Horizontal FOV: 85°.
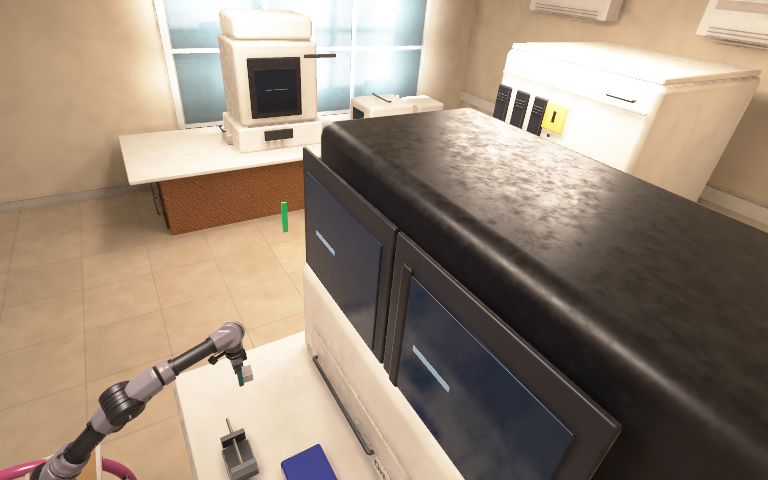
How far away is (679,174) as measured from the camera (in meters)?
3.59

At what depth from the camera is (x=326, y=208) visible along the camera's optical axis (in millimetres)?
1668

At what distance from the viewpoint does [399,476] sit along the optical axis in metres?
1.66

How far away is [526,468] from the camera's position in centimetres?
97.4

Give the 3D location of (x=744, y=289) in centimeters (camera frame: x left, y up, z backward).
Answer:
(-83.4, -11.5, -97.7)

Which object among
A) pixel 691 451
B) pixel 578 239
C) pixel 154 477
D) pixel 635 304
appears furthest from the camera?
pixel 154 477

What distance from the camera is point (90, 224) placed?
4.94 m

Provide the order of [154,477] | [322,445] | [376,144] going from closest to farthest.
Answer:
[376,144], [322,445], [154,477]

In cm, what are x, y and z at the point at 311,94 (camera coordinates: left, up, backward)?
(86.5, 173.6, -503.6)

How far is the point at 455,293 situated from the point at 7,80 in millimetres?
5676

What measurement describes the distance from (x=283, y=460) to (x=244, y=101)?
3885 millimetres

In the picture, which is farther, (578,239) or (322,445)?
(322,445)

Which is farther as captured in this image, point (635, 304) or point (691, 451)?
point (635, 304)

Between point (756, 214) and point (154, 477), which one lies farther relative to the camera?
point (756, 214)

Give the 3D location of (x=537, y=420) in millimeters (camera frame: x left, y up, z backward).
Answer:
(-329, -387, -905)

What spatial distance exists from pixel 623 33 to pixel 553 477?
228.57 inches

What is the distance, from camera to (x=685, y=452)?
742mm

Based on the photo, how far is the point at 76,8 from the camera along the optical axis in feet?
14.65

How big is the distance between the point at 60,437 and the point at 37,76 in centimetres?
390.4

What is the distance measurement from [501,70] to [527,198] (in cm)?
633.5

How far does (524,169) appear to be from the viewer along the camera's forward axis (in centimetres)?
149.6

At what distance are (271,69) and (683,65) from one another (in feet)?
12.64

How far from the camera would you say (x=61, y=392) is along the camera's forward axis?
121.27 inches
